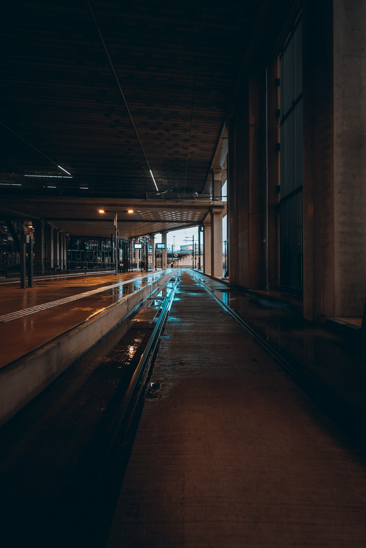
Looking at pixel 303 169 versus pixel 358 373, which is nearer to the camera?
pixel 358 373

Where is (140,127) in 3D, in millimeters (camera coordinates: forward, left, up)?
(17375, 2459, 8433)

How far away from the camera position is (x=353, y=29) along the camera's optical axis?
20.3 ft

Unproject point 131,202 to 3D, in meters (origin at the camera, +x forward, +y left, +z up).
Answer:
(26.22, 4.44, 6.23)

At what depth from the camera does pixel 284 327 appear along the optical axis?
6.45 metres

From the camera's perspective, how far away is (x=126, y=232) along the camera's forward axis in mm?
49312

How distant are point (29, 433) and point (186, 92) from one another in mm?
15456

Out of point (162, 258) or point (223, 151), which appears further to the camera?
point (162, 258)

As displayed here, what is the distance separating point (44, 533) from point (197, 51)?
46.2ft

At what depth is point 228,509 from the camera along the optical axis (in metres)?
1.67

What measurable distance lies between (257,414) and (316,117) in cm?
651

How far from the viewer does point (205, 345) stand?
5098mm

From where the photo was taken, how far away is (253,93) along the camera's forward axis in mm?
13695

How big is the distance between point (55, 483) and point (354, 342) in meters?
4.90

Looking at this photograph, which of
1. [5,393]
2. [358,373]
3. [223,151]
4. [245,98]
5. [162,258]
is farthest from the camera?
[162,258]

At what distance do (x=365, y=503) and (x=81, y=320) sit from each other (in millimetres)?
5176

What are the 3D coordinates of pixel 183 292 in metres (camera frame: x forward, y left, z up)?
(14.82, -0.05, -0.89)

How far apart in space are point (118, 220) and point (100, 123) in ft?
63.9

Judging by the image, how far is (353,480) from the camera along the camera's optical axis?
1.92m

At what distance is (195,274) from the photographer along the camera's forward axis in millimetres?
37031

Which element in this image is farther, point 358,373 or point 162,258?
point 162,258

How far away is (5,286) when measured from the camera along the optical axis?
1595cm

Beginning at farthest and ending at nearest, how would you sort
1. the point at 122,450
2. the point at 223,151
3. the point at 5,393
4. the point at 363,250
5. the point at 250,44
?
the point at 223,151 > the point at 250,44 > the point at 363,250 > the point at 5,393 > the point at 122,450
